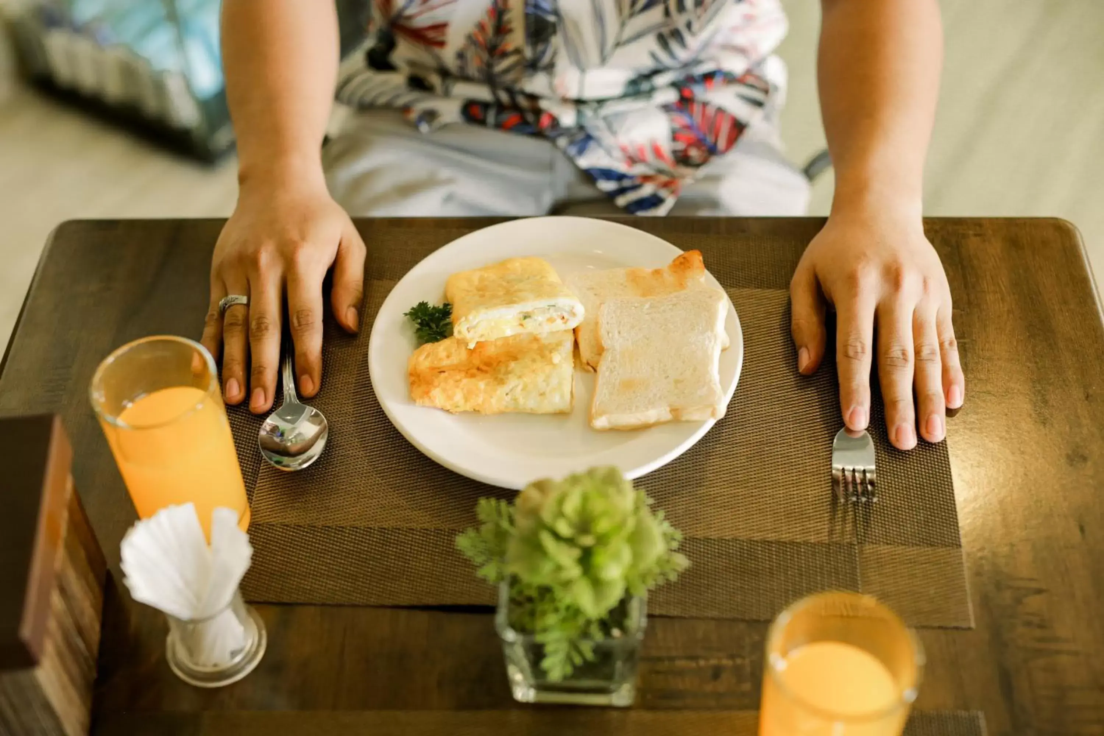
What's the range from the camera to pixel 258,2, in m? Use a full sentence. The depth of pixel 258,2 is 1.279 m.
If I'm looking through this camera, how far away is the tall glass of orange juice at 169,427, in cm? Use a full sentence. The tall glass of orange juice at 169,427 sits 87.9 cm from the camera.
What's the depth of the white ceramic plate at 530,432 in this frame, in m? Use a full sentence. Looking through the camera, the white ceramic plate at 530,432 is about 1.006 m away.
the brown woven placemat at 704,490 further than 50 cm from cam Yes.
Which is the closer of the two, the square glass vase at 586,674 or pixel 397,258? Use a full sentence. Out of the square glass vase at 586,674 and pixel 397,258, closest to the camera is the square glass vase at 586,674.
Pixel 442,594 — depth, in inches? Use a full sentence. From the viewpoint of this photo, pixel 442,594 is 36.5 in away.
